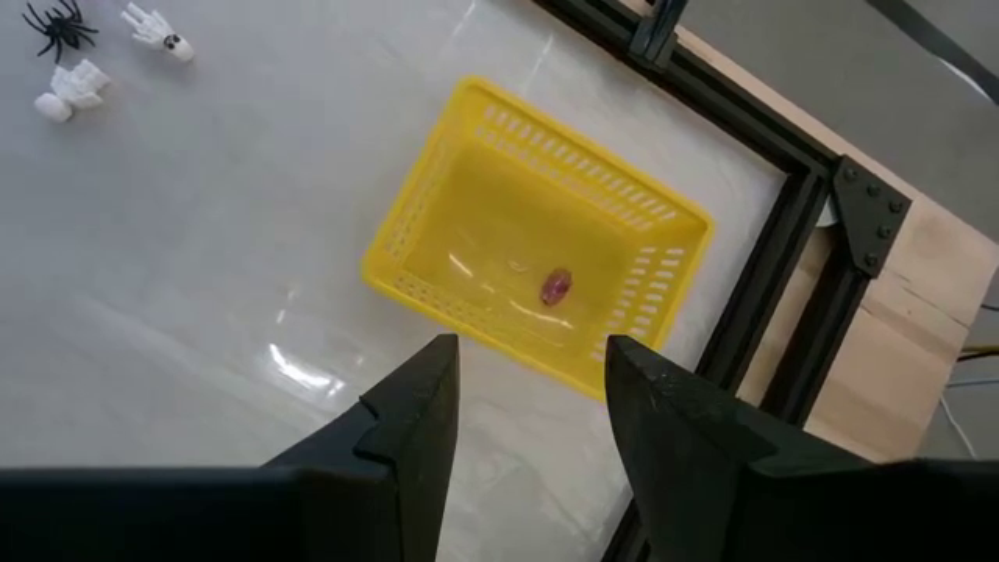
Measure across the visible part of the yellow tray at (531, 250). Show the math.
Physical size ≈ 15.3 cm
Opposite edges: (410, 173), (675, 316)
Size in pixels = √((675 - 410)² + (316 - 173)²) = 301 px
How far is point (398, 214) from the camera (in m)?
0.240
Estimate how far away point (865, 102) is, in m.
1.418
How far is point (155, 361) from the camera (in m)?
0.269
